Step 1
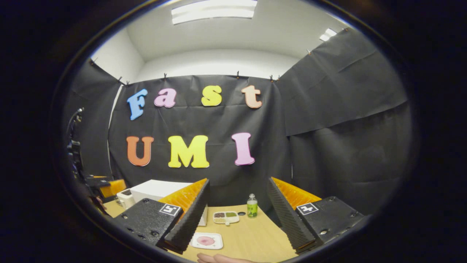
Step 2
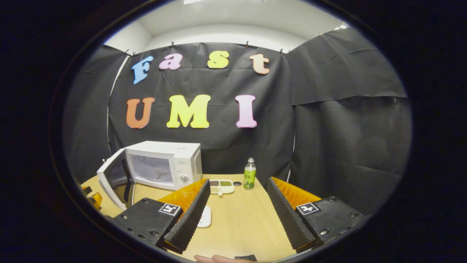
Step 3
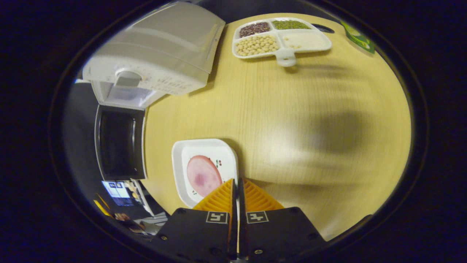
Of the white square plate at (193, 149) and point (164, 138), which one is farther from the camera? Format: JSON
{"value": "point (164, 138)"}

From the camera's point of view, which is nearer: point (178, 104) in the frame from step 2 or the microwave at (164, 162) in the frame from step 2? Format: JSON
{"value": "microwave at (164, 162) in the frame from step 2"}

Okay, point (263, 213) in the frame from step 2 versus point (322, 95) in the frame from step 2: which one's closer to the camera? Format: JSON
{"value": "point (263, 213) in the frame from step 2"}

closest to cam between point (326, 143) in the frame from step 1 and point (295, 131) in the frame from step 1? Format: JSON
{"value": "point (326, 143) in the frame from step 1"}

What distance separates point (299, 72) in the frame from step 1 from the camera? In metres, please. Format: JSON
{"value_m": 0.829}

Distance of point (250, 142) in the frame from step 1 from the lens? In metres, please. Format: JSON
{"value_m": 0.977}

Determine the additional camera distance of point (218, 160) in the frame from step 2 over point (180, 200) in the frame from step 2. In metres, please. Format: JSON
{"value_m": 0.809}

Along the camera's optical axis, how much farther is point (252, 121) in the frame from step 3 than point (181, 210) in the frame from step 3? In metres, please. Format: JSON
{"value_m": 0.079}

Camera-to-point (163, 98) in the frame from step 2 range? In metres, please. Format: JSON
{"value_m": 0.797}

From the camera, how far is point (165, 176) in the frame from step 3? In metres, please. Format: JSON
{"value_m": 0.269}

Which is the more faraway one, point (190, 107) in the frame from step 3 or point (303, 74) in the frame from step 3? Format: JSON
{"value": "point (190, 107) in the frame from step 3"}

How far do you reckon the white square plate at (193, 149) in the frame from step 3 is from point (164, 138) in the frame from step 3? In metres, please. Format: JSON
{"value_m": 0.135}

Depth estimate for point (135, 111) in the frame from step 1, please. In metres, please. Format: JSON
{"value_m": 0.834}

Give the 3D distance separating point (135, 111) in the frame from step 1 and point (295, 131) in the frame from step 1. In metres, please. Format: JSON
{"value_m": 1.520}

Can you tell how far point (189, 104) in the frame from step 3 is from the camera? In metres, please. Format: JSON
{"value_m": 0.209}

